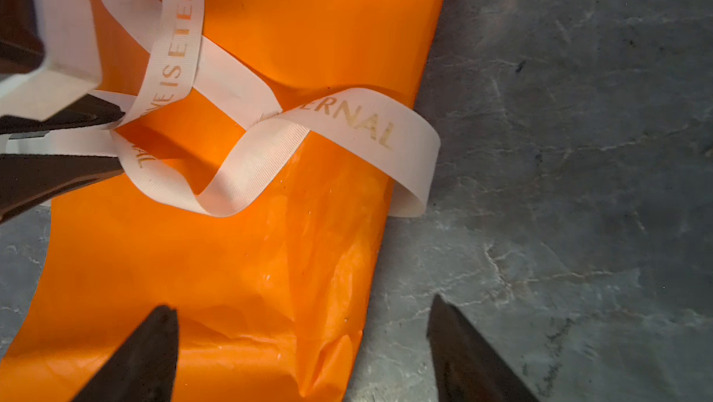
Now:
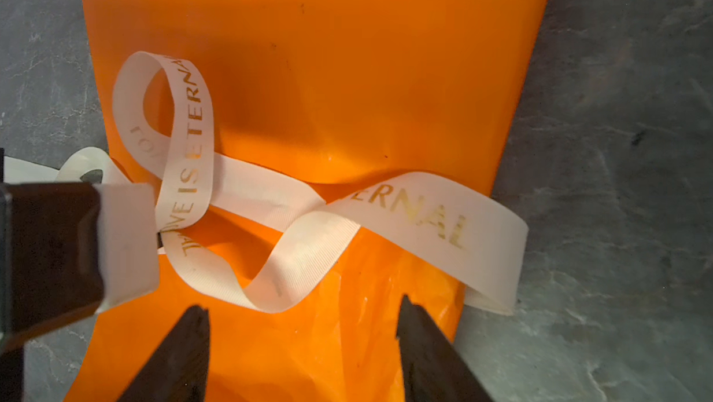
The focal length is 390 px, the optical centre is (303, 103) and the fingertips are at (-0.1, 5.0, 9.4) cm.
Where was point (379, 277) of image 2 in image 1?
[322, 191]
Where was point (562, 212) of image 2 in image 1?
[466, 129]
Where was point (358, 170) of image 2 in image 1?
[309, 83]
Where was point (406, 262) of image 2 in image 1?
[345, 173]
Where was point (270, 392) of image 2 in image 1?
[222, 311]
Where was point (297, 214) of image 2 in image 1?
[256, 120]
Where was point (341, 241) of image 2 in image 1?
[289, 148]
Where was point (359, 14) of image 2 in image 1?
out of view
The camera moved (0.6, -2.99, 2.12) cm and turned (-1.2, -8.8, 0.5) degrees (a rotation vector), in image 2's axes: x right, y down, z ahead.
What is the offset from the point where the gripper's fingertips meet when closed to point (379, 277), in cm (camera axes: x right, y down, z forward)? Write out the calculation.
Same point in image 1: (322, 191)
Lens distortion: small
Corrected for the turn = (322, 191) rotated by (1.2, 8.8, -0.5) degrees = (384, 184)
Parallax in y = 184 - 277 = -93 px
Pixels from centre = 184 - 103 = 81 px
Depth = (focal length · move down - pixels from centre · move ahead) / parallax = (390 · (-2.99) - 81 · 2.12) / (-93) = (-1166.1 - 171.72) / (-93) = -1337.82 / (-93) = 14.4 cm
Right of the camera ≈ 2.8 cm
Down from the camera ≈ 6.0 cm
Offset = (right, down, depth) - fingertips = (2.8, 6.0, 14.4) - (-0.1, 5.0, 9.4) = (2.9, 1.0, 5.0) cm
Would closing now pinch that exact spot? no
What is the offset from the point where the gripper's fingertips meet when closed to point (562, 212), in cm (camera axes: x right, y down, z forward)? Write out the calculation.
Same point in image 1: (466, 129)
Lens distortion: small
Corrected for the turn = (466, 129) rotated by (1.2, 8.8, -0.5) degrees = (542, 121)
Parallax in y = 121 - 212 = -91 px
Pixels from centre = 121 - 103 = 18 px
Depth = (focal length · move down - pixels from centre · move ahead) / parallax = (390 · (-2.99) - 18 · 2.12) / (-91) = (-1166.1 - 38.16) / (-91) = -1204.26 / (-91) = 13.2 cm
Right of the camera ≈ 8.7 cm
Down from the camera ≈ 3.5 cm
Offset = (right, down, depth) - fingertips = (8.7, 3.5, 13.2) - (-0.1, 5.0, 9.4) = (8.8, -1.5, 3.8) cm
Would closing now pinch that exact spot? no
